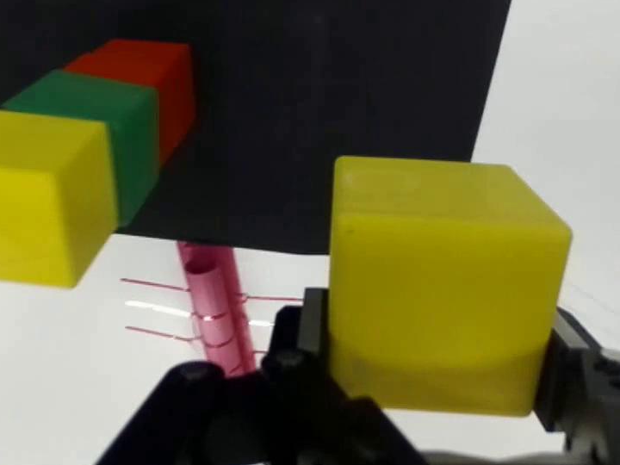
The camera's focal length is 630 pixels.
The yellow cube seen at (449, 312) and the point at (210, 93): distance?
My estimate is 308 millimeters.
The point at (69, 321) and the point at (170, 42): distance?
My estimate is 276 millimeters.
The point at (557, 96) and the point at (391, 150): distance?
My estimate is 109 millimeters.
The point at (81, 178) and the point at (574, 232): distance?
My estimate is 351 millimeters.
What's the distance from my viewpoint to the point at (391, 150)?
Roughly 425 millimeters from the viewpoint.
